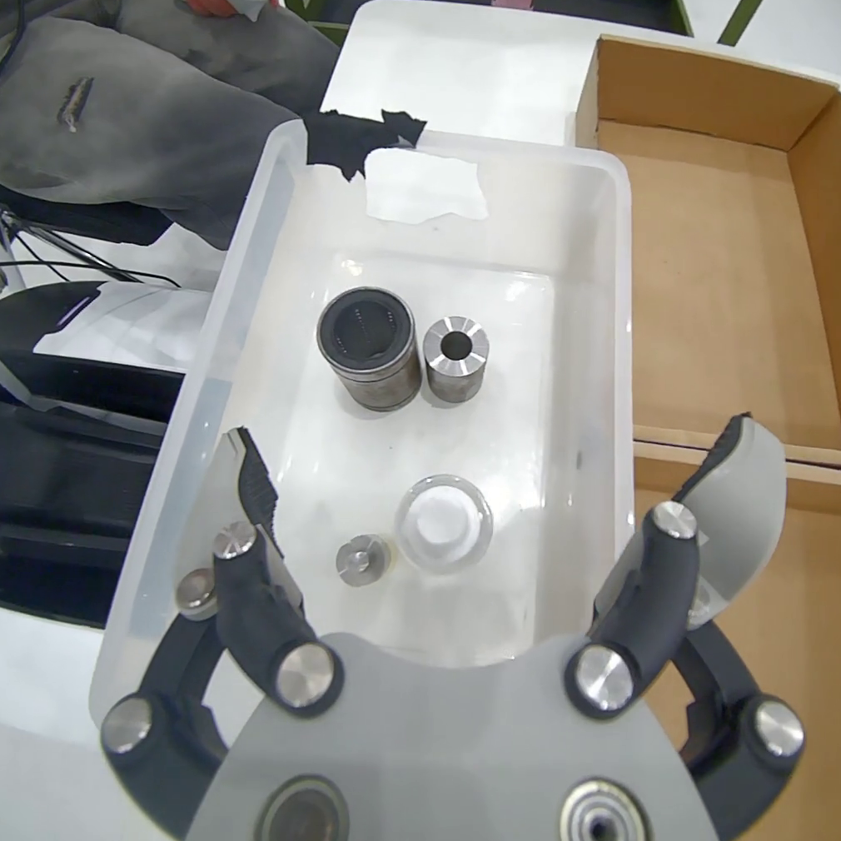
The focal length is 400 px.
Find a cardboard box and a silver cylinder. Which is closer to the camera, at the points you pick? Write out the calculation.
Cardboard box: at (824, 280), depth ~ 30.3 cm
Silver cylinder: at (365, 331), depth ~ 24.0 cm
Comparison: 24.0 < 30.3
Closer: silver cylinder
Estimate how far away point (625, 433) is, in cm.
17.2
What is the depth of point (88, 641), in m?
0.41
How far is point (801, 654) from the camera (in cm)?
23.3
